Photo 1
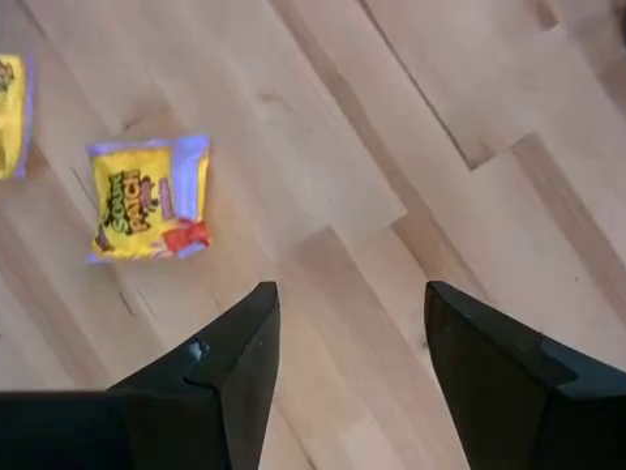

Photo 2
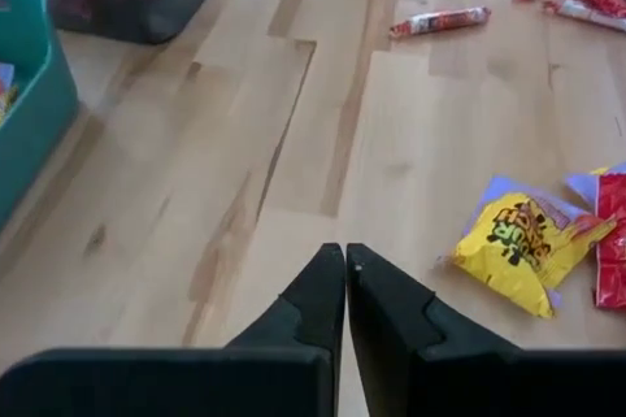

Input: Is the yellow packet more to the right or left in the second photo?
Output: right
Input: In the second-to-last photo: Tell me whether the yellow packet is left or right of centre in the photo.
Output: left
